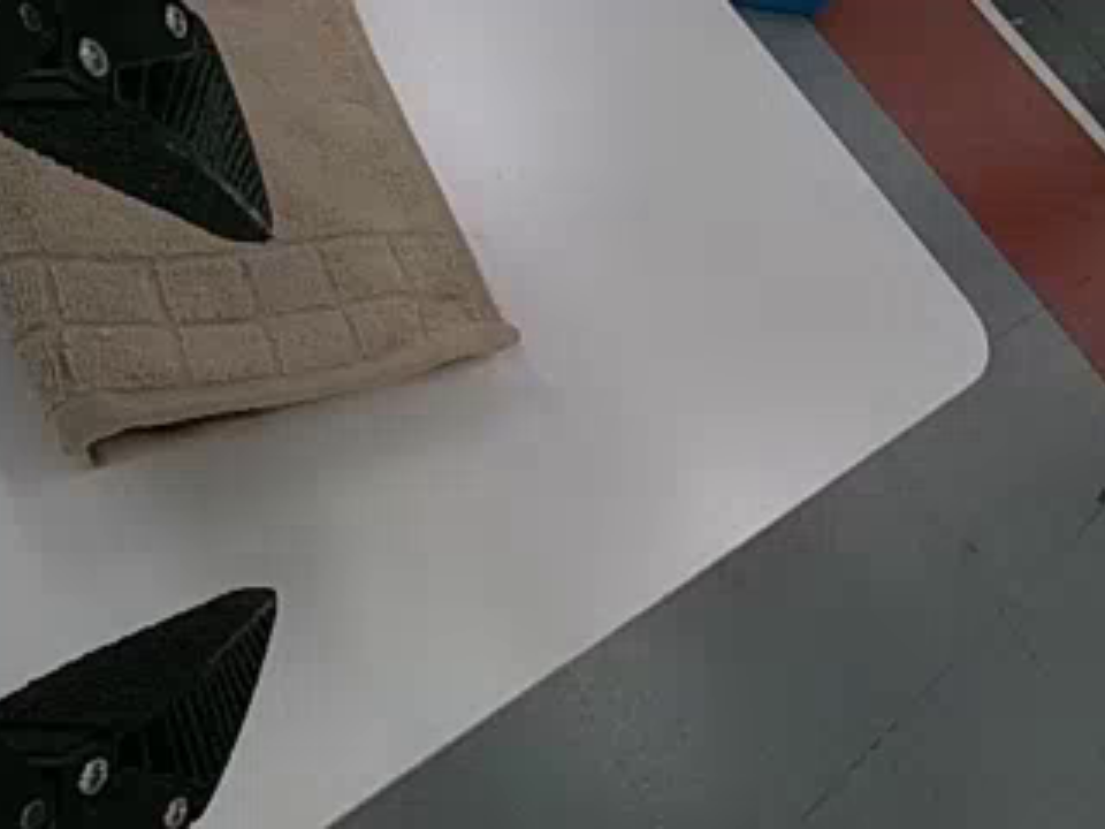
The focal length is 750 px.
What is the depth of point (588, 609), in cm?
27.7
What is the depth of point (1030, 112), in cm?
231.9
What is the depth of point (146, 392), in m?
0.23
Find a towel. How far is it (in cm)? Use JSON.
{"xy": [177, 326], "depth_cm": 24.1}
